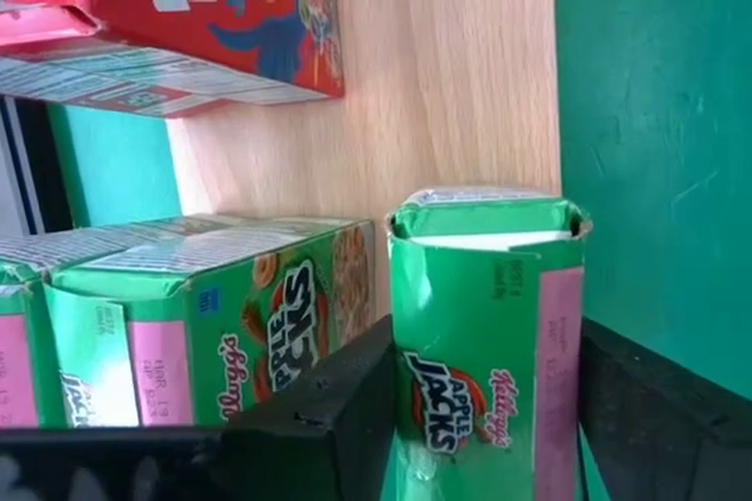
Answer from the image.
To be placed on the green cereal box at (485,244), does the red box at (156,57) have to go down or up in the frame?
down
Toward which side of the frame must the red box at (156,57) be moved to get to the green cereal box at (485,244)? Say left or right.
right
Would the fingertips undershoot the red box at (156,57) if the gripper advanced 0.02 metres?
yes
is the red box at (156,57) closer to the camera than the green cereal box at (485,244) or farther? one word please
farther
